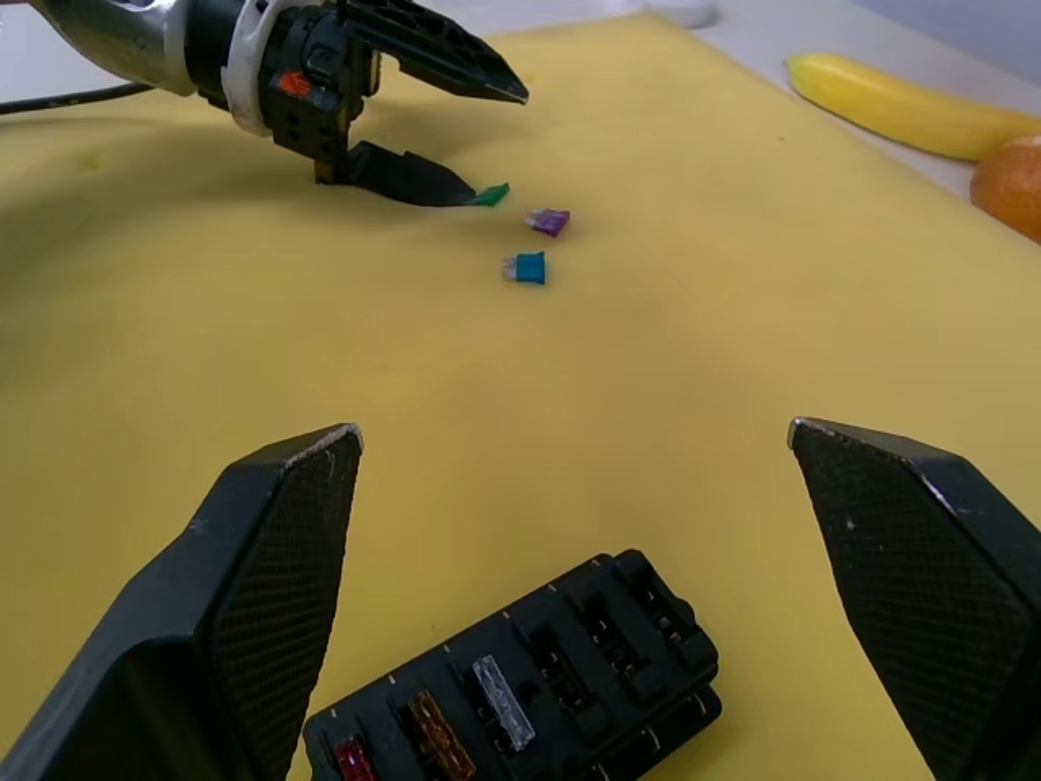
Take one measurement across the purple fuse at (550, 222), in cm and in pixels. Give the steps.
Real size ≈ 1.9 cm
Edges: (526, 220), (566, 224)
Apparent size = √((566 - 526)² + (224 - 220)²) = 40 px
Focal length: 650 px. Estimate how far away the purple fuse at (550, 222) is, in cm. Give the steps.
Distance = focal length × real size / apparent size = 650 × 1.9 / 40 = 30.9 cm
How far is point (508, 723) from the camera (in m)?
0.128
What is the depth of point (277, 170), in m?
0.299
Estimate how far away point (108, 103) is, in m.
0.327
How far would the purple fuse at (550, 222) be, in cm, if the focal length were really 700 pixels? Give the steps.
Distance = focal length × real size / apparent size = 700 × 1.9 / 40 = 33.2 cm
